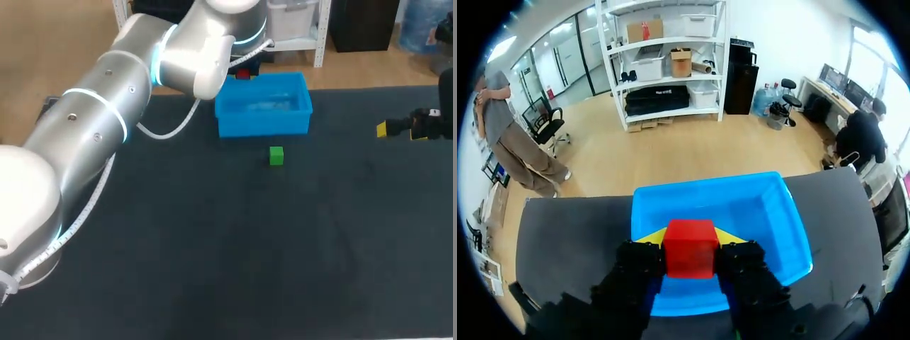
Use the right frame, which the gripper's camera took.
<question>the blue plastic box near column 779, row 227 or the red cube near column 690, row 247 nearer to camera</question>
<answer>The red cube is in front.</answer>
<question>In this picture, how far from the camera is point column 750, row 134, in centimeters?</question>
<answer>The camera is 149.9 centimeters from point column 750, row 134.</answer>
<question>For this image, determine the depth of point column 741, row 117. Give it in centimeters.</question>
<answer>171.1 centimeters.</answer>
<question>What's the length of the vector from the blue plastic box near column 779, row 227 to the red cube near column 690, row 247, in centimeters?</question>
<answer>They're about 19.1 centimeters apart.</answer>
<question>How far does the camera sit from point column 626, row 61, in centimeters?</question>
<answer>126.1 centimeters from the camera.</answer>
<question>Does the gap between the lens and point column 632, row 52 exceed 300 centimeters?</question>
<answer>nope</answer>
